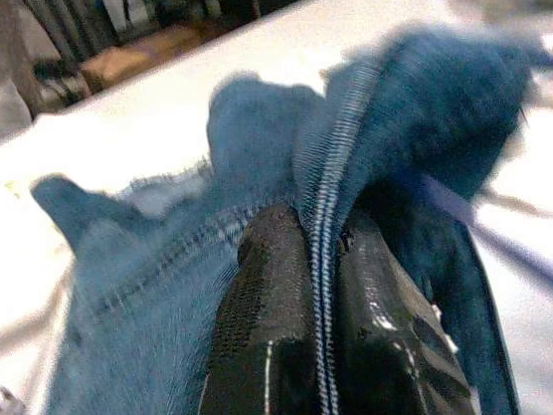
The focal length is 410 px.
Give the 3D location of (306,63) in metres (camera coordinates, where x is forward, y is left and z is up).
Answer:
(0.485, -0.036, 0.175)

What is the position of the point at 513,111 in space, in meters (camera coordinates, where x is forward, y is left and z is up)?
(0.096, -0.057, 0.023)

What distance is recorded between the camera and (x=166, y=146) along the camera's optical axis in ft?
1.334

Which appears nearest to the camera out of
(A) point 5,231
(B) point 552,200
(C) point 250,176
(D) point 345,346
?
(D) point 345,346

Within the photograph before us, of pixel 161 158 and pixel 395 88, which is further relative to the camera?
pixel 161 158

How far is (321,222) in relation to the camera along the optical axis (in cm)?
7.4

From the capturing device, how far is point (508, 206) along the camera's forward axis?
26.2 cm

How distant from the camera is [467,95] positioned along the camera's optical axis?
3.56 inches

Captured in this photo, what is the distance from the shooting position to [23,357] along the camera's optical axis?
0.745 feet

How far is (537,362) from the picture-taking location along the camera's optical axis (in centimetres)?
18.6

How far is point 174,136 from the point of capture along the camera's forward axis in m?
0.420

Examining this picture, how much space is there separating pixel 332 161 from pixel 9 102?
1.173m

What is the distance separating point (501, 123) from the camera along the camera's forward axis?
9.8 cm

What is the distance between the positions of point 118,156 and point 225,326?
0.388 m

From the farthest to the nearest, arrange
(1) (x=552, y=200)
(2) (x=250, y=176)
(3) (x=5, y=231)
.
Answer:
(3) (x=5, y=231) > (1) (x=552, y=200) > (2) (x=250, y=176)

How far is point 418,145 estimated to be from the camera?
93 millimetres

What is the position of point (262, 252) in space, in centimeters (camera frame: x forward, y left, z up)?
(7.0, 0.3, -0.8)

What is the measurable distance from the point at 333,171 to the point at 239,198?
4.9 centimetres

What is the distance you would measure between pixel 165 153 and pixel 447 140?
338mm

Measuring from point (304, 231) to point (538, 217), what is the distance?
0.774 feet

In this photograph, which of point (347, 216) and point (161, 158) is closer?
point (347, 216)

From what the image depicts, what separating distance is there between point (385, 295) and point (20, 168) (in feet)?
1.525

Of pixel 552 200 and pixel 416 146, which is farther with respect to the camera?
pixel 552 200
